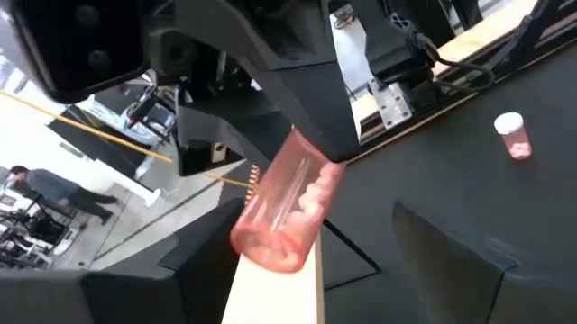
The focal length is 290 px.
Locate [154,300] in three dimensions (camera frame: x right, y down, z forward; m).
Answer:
(-0.025, 0.024, 0.052)

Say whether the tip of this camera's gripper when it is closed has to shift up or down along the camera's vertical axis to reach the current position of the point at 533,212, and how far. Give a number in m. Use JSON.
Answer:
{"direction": "down", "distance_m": 0.034}

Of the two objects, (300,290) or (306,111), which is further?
(300,290)

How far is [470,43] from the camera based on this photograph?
0.541m

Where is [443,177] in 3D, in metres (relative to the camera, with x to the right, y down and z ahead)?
(0.220, 0.019, 0.419)

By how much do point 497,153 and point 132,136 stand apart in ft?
16.554

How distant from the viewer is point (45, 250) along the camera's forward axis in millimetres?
4260

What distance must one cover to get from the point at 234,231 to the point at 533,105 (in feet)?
1.558

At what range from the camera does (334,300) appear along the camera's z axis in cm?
41.6

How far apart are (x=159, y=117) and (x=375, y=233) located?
4.761 m

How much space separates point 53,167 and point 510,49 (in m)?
5.678

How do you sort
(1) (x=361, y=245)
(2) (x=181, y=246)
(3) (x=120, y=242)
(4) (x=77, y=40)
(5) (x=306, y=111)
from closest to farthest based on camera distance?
1. (2) (x=181, y=246)
2. (5) (x=306, y=111)
3. (4) (x=77, y=40)
4. (1) (x=361, y=245)
5. (3) (x=120, y=242)

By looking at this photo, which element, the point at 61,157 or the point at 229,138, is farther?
the point at 61,157

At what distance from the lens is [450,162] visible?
1.400 feet

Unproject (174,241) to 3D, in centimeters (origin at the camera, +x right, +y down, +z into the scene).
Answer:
(-2.9, 1.9, 7.3)

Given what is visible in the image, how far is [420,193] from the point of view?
0.428 metres

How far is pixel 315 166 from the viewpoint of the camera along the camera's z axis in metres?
0.093

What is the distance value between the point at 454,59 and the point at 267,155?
56.6 centimetres

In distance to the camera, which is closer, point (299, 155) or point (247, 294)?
point (299, 155)

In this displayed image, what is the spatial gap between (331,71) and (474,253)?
7.0 cm

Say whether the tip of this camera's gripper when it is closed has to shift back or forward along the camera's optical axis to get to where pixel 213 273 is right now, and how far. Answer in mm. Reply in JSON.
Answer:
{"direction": "back", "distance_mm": 32}

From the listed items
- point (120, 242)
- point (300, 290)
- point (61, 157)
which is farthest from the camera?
point (61, 157)

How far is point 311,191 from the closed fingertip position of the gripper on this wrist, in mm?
24

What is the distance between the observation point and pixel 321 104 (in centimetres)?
9.5

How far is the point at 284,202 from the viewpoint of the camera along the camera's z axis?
0.086 metres

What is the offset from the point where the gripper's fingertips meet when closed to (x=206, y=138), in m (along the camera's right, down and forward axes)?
(-0.053, -0.033, 0.041)

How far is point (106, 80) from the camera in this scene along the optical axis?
0.133 metres
